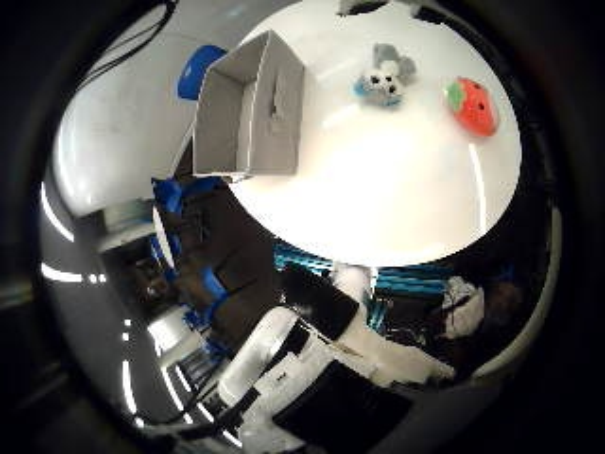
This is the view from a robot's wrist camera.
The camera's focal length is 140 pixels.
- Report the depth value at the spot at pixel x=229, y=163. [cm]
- about 40.5 centimetres
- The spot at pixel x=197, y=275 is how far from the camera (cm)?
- about 323.7 centimetres
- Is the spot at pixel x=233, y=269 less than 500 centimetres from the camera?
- yes
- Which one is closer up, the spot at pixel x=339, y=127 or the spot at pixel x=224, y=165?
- the spot at pixel x=339, y=127
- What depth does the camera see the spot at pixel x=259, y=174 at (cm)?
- about 25.0 centimetres
